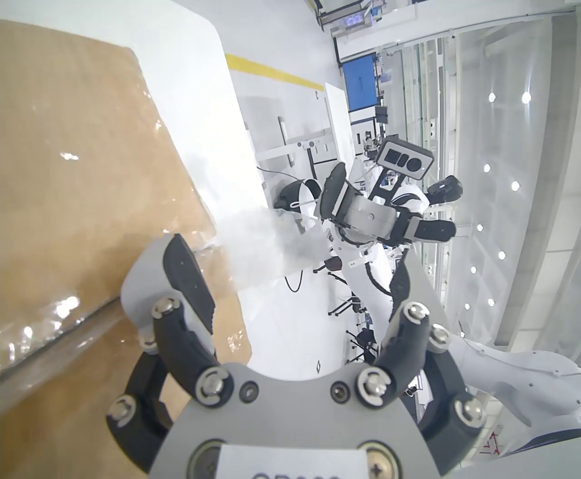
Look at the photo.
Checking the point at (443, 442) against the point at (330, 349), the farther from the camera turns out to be the point at (330, 349).
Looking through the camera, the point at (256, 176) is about 0.53m away.
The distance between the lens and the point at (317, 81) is 3.55m.
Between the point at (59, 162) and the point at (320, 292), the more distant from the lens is the point at (320, 292).
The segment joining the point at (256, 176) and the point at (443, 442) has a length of 0.53m.
